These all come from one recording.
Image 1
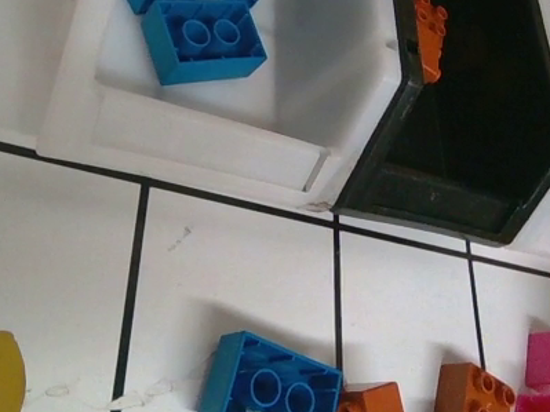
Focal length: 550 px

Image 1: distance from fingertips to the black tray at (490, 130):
255 mm.
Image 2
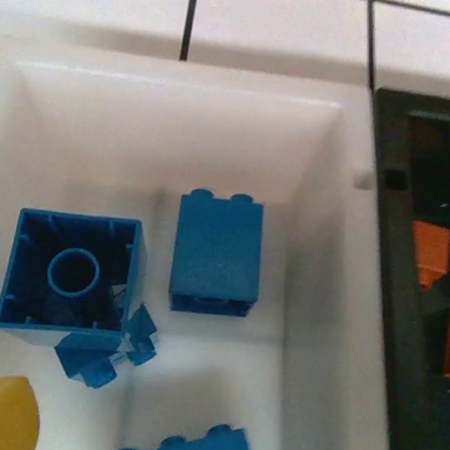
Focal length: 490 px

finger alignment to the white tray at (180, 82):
Left 28 mm, then up 43 mm.
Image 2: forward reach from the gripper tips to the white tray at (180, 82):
86 mm.
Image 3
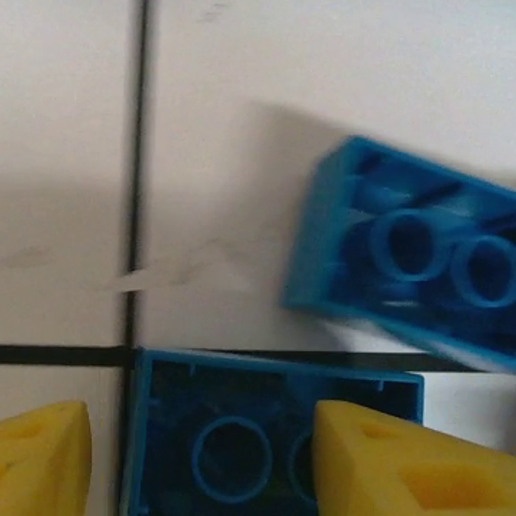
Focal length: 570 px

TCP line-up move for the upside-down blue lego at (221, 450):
Right 4 mm, then down 9 mm.
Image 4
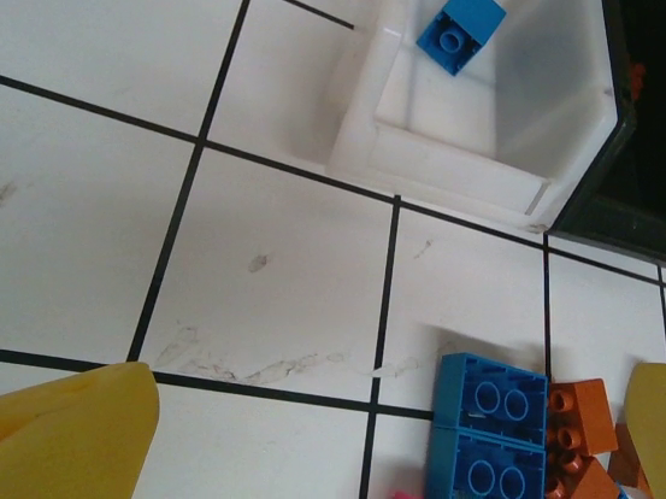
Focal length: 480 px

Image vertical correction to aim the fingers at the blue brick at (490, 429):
Down.
